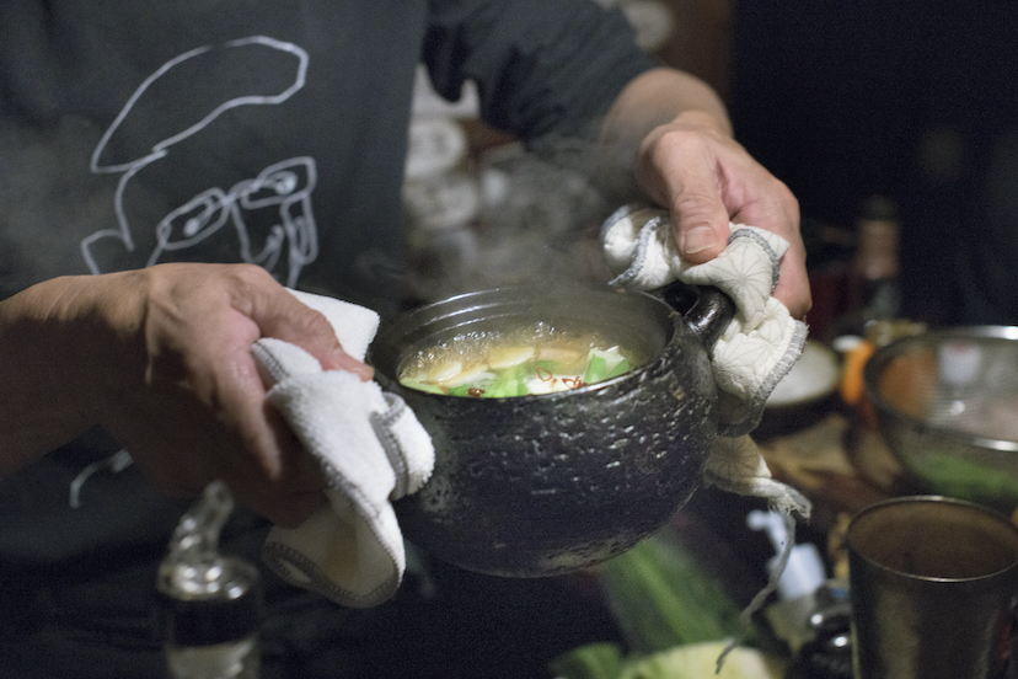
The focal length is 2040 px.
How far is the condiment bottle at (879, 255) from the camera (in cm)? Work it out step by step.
Opposite edges: (876, 194), (878, 320)
True size: about 11.4 cm
Apparent size = sqrt((878 - 876)^2 + (320 - 194)^2) = 126 px
Distance = focal length * true size / apparent size = 2040 * 11.4 / 126 = 184.6 cm
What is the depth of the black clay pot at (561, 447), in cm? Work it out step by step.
Opposite edges: (374, 374), (714, 374)
True size: about 19.2 cm
Apparent size = 714 - 374 = 340 px
Distance = focal length * true size / apparent size = 2040 * 19.2 / 340 = 115.2 cm
